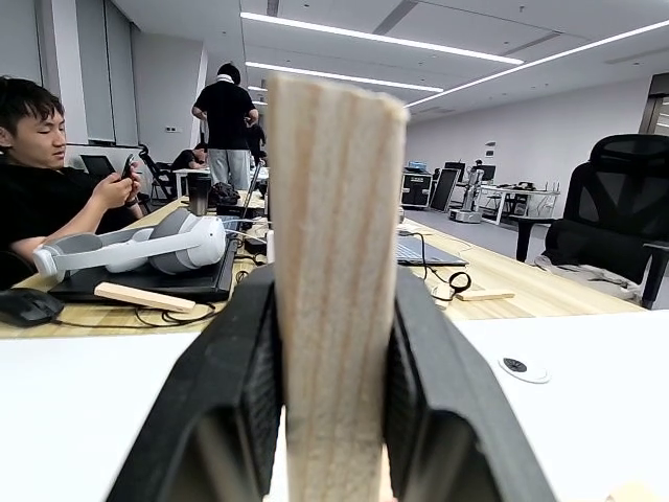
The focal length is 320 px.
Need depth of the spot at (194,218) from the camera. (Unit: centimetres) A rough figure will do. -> 57 centimetres
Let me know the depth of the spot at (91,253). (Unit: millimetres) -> 492 millimetres
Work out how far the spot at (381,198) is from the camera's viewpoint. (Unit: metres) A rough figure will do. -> 0.06 metres
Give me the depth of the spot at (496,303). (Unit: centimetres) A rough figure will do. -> 59 centimetres
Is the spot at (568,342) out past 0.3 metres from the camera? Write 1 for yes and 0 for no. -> 1
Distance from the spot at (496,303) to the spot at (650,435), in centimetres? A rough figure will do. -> 30 centimetres
